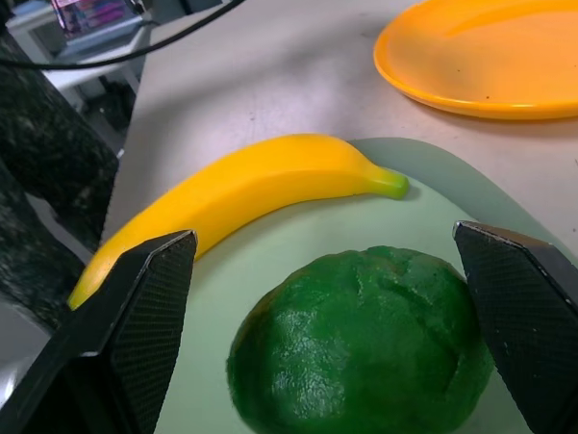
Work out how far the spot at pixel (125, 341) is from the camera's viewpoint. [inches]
About 2.4 inches.

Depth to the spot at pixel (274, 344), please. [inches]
About 3.6 inches.

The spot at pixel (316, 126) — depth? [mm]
About 257 millimeters.

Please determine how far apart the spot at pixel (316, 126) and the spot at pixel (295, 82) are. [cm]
About 7.7 centimeters.

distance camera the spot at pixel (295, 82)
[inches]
About 12.4 inches.

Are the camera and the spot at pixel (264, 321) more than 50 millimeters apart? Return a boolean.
True

